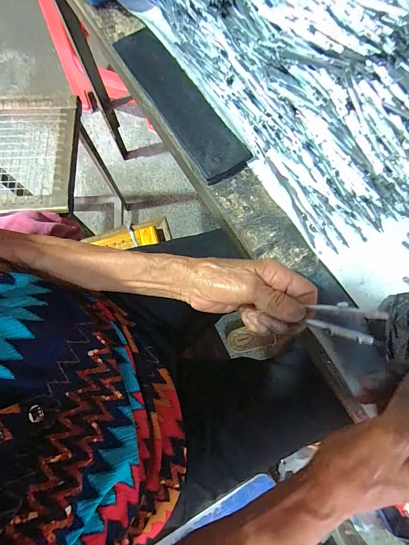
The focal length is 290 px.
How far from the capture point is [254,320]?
0.266 m

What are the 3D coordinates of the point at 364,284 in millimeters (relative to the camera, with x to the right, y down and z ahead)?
(161, 12, 295)

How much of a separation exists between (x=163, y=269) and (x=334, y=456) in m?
0.185

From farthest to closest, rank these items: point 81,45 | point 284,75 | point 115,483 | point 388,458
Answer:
point 81,45, point 284,75, point 115,483, point 388,458

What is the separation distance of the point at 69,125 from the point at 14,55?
1.219 m

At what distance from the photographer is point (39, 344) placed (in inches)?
9.04

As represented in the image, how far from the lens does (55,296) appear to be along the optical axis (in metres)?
0.267

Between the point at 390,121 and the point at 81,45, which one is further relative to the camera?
the point at 81,45

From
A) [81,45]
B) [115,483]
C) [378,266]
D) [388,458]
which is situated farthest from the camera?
[81,45]

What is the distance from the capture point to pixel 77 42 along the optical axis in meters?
0.821

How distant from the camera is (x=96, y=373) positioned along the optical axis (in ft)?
0.839

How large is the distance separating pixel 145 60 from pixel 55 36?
0.996 metres

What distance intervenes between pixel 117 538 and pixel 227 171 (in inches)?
13.28

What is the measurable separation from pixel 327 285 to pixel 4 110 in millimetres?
678

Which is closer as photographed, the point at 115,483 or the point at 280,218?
the point at 115,483

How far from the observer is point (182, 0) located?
369 mm

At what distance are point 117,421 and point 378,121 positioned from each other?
0.388 metres

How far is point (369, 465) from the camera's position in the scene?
174mm

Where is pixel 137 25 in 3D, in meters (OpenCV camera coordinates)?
(-0.084, -0.311, 0.368)

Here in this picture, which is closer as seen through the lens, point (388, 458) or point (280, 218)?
point (388, 458)

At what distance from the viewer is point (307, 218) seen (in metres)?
0.306

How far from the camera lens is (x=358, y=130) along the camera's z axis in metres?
0.299

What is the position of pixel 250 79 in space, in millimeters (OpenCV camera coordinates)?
(50, -213, 323)
